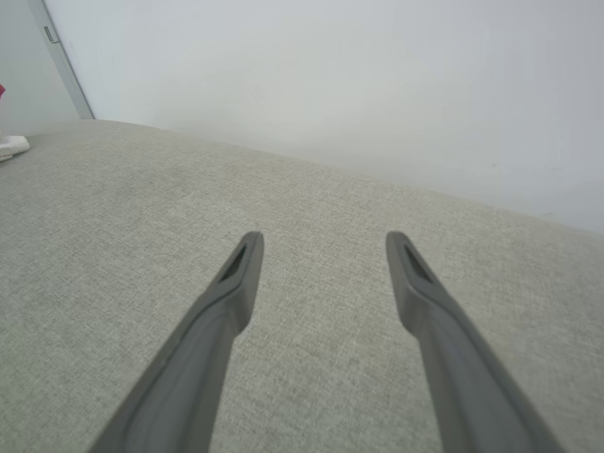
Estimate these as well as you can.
(1) Is the separation between the spot at pixel 278,211 and the camera under 0.15 m? True or false?
Solution: false
(2) Depth comparison between the spot at pixel 448,321 and the spot at pixel 355,99: which is farther?
Solution: the spot at pixel 355,99
(3) Find the distance between the spot at pixel 127,109 and the camera. In meters, please.
Solution: 0.761 m
(4) I'm wondering how far the spot at pixel 355,99 is from the spot at pixel 448,321. In meters, please.
Solution: 0.438 m
(5) I need to know: is the spot at pixel 592,136 over 0.6 m from the camera? True or false?
Solution: false
(6) Please tell me the depth of the spot at pixel 584,194 as seen from the camera. In meters, please.
Solution: 0.362 m
